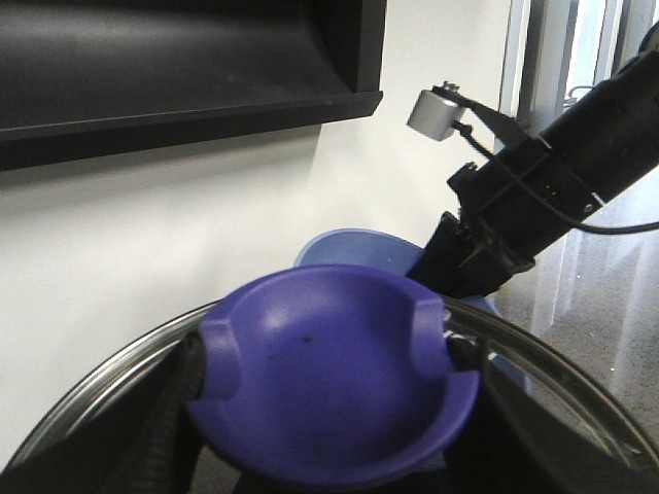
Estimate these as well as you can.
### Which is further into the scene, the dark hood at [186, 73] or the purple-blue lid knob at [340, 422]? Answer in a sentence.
Of the two, the dark hood at [186, 73] and the purple-blue lid knob at [340, 422], the farther is the dark hood.

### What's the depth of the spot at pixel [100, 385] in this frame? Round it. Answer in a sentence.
Measured from the camera, the spot at pixel [100, 385] is 16 centimeters away.

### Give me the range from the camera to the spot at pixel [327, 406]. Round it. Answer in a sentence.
The distance between the lens and the spot at pixel [327, 406] is 11 centimeters.

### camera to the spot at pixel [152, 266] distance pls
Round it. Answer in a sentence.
The z-distance from the camera to the spot at pixel [152, 266] is 41 centimeters.

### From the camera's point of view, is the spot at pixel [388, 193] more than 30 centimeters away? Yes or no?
Yes

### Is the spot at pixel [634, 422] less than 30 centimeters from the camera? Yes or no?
Yes

